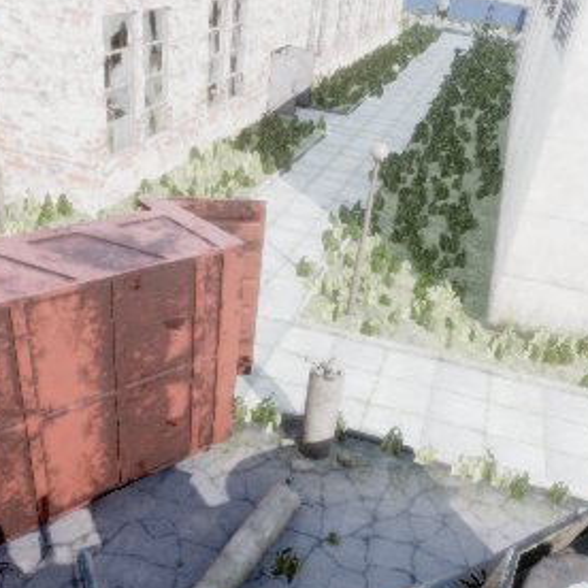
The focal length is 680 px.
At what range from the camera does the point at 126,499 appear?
28.8ft

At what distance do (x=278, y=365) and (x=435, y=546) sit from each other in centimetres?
469

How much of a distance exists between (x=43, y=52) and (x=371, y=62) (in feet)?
97.0

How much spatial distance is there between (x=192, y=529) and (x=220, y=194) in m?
11.8

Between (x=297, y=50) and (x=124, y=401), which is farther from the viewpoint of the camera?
(x=297, y=50)

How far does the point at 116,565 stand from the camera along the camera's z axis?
25.5ft

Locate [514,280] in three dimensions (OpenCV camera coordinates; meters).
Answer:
(4.45, -0.19, 13.87)

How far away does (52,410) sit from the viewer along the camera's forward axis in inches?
302

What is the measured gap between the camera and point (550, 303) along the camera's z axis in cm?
1383

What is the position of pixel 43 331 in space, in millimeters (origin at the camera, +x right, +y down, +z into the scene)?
(-2614, 439, 7235)

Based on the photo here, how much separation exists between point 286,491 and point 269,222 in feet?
35.4

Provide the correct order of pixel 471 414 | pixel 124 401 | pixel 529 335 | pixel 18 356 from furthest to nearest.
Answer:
pixel 529 335 → pixel 471 414 → pixel 124 401 → pixel 18 356

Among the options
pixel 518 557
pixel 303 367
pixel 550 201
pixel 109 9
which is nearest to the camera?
pixel 518 557

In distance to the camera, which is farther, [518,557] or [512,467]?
[512,467]

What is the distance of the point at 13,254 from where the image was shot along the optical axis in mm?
7721

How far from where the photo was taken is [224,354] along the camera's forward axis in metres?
9.30

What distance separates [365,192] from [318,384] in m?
13.2

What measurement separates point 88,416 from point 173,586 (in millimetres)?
2262

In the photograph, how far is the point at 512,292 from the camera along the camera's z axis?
14.0m

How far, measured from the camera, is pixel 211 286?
8.71m

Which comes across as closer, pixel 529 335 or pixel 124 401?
pixel 124 401

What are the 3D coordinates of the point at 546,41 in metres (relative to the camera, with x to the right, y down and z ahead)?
(7.22, -6.96, 20.76)

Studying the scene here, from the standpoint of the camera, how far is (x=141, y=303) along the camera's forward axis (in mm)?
8022
